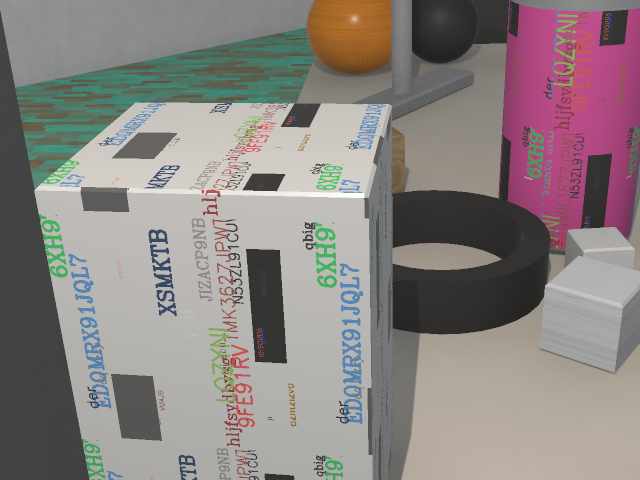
Tell me if the block located at column 592, row 313 is nearer to the camera than 19 inches.
Answer:
yes
Please tell me the depth of the point at column 587, row 367 as seen from the camera. (Unit: inches) A rough figure will do.
Answer:
13
Less than 8 inches from the camera: is that where the point at column 431, row 460 is?
Answer:
no
closer to camera: the box located at column 228, row 291 or the point at column 595, row 45?
Answer:
box located at column 228, row 291
whats closer to the camera the point at column 117, row 105 or the point at column 303, row 165
Answer:
point at column 303, row 165
camera to the point at column 81, row 391 distance pls
(Unit: inches) A rough figure will do.
Answer:
9
Judging from the image, how far is the point at column 117, row 105 from the box located at column 228, row 291 (inches)? A rough figure will do.
Answer:
123
Straight-line distance, the point at column 587, row 367 to the block located at column 592, row 313 (inches)? A rough figure will do.
Answer:
1
